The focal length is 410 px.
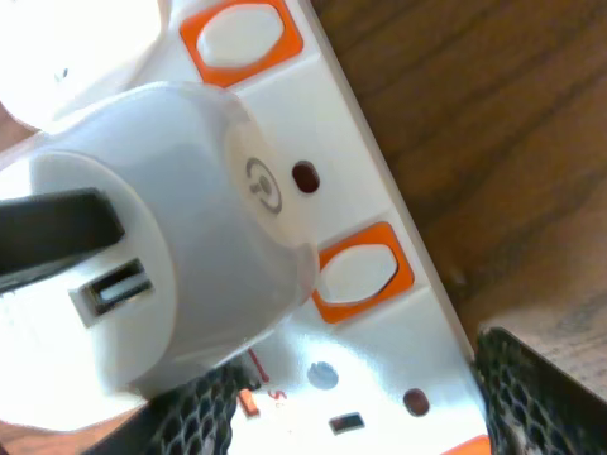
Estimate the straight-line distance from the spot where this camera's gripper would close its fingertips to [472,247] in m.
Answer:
0.046

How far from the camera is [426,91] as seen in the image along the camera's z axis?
0.094 metres

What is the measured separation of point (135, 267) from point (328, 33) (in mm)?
72

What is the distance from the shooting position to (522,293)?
0.097 metres

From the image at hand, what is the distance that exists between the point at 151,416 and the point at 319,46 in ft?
0.247

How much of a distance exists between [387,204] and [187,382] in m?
0.052

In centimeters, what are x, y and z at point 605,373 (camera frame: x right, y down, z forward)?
(7.4, 3.6, 9.5)

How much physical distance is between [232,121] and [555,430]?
2.71 inches

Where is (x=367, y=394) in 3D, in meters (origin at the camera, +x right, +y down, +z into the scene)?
(0.014, 0.037, 0.089)

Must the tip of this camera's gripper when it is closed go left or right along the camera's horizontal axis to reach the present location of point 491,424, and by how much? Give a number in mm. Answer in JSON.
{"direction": "right", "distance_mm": 23}

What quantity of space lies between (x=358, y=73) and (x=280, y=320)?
6.3 cm

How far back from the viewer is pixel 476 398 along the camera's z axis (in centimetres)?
7.0

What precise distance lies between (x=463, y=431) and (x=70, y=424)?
76 millimetres

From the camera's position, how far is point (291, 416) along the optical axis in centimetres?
9.5

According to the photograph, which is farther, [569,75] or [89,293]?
[569,75]

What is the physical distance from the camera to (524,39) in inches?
3.37

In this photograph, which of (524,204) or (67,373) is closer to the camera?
(67,373)

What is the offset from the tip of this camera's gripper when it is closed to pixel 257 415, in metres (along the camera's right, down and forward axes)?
(-0.018, 0.010, 0.004)

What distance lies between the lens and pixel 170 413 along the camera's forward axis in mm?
71

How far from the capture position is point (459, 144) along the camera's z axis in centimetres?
9.4

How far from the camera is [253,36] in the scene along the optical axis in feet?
0.269

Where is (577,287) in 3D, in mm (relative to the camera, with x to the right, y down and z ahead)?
(65, 14, 93)

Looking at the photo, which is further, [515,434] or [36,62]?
[36,62]

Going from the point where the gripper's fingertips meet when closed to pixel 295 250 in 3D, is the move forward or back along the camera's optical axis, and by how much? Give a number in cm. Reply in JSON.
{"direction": "back", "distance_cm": 2.9}

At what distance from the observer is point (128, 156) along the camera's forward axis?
0.188 ft
